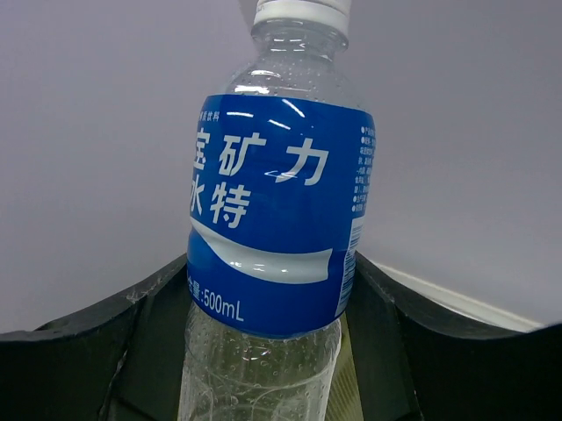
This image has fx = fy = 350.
Check: the spot at pixel [400, 195] nearer than 53 inches to camera? Return a boolean. Answer: true
Quick one: depth of the spot at pixel [415, 38]? Roughly is fine. Spell it out. Answer: sixteen inches
Say the depth of the spot at pixel [456, 101]. Roughly is fine. Spell it out. Answer: seventeen inches
Give me the difference in range between the spot at pixel [509, 101] and the spot at pixel [330, 243], the first being farther. Roughly is fine. Spell it out. Answer: eleven inches
Camera-to-spot at pixel [286, 111] range? Roughly is fine. Spell it out. Answer: four inches
